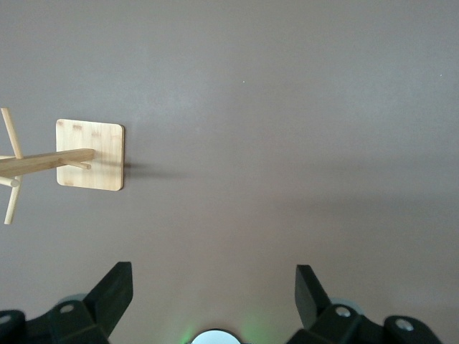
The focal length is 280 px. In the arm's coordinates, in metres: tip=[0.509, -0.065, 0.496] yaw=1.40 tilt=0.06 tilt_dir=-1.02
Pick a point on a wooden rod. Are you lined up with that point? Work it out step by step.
Wooden rod: pixel (13, 166)
Spot straight below the gripper: (237, 173)
Offset right in the image ≈ -0.334 m
Offset up in the image ≈ 0.049 m
Image right, in the arm's axes = (cos(yaw), sin(yaw)) = (cos(1.40), sin(1.40)) = (0.170, 0.985)
Image up, in the arm's axes = (-sin(yaw), cos(yaw)) = (-0.985, 0.170)
Move = offset right × image right + offset up × image up = -0.334 × (0.170, 0.985) + 0.049 × (-0.985, 0.170) = (-0.105, -0.321) m
Target = tip + move = (0.509, -0.065) + (-0.105, -0.321) = (0.404, -0.386) m
Distance to move = √((-0.105)² + (-0.321)²) = 0.338 m
Lined up (within 0.02 m)? 0.338 ≥ 0.02, so no
